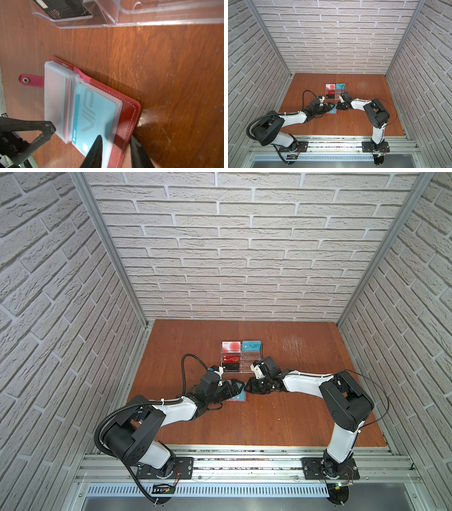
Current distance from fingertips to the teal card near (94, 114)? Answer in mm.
33
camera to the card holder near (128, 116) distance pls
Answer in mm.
90
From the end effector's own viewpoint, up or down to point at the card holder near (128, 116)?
up
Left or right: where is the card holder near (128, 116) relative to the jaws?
right
